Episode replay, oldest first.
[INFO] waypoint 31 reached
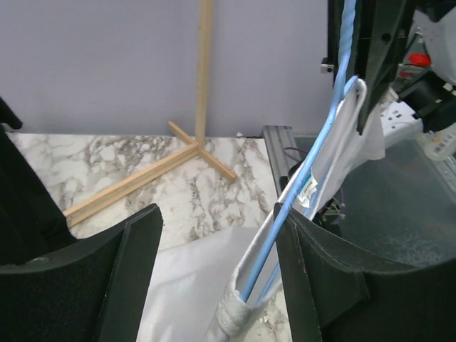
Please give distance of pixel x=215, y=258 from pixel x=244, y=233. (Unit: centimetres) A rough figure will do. 9cm
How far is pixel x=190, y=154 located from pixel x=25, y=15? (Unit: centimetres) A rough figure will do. 46cm
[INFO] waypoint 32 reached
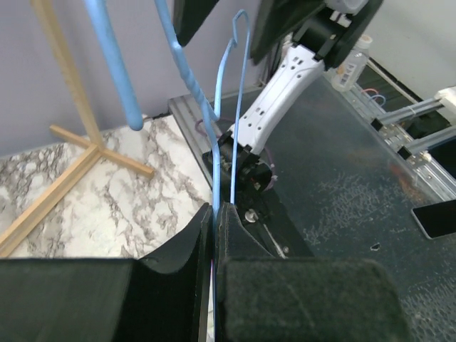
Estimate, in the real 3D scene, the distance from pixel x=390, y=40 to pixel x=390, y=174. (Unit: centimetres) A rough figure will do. 194cm
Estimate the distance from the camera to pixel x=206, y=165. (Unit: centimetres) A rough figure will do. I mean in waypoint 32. 65cm
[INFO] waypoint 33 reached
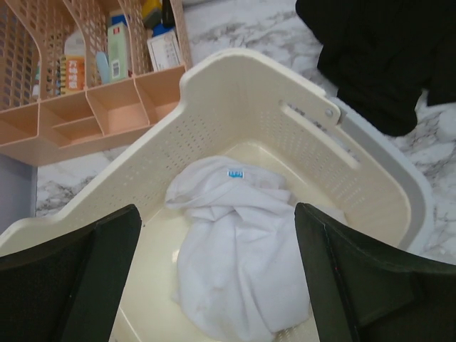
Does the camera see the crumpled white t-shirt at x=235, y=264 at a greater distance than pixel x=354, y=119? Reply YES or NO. YES
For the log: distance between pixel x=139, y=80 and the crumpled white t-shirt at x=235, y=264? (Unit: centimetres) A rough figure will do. 31cm
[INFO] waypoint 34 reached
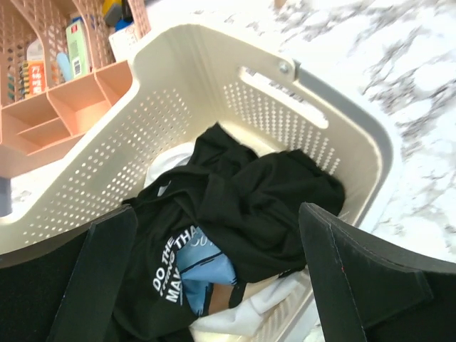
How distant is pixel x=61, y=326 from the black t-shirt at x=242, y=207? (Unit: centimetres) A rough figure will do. 21cm
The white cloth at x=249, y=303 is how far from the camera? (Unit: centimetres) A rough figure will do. 30cm
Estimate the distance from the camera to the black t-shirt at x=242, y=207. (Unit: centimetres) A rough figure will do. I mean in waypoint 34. 28cm
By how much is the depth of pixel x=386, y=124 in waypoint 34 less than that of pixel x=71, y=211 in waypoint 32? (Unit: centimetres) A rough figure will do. 35cm
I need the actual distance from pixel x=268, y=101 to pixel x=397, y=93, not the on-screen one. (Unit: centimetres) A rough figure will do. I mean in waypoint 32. 217cm
